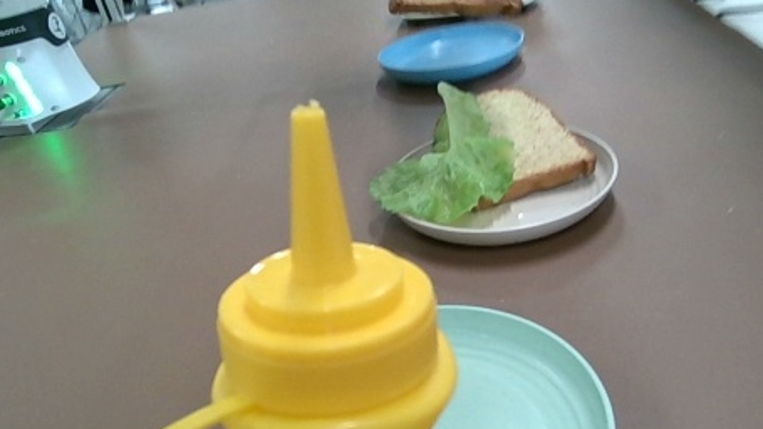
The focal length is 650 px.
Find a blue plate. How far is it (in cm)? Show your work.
Pixel: (482, 52)
Edge pixels: (381, 65), (522, 42)
Span in pixels = sqrt((522 - 381)^2 + (65 - 42)^2) = 143 px
Physical span: about 18.9 cm
Depth = focal length * physical span / span in pixels = 650 * 18.9 / 143 = 85.9 cm
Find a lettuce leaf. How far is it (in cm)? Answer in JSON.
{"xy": [436, 186], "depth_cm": 53.2}
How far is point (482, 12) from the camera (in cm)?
101.9
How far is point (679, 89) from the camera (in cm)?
70.6
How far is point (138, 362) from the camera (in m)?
0.466
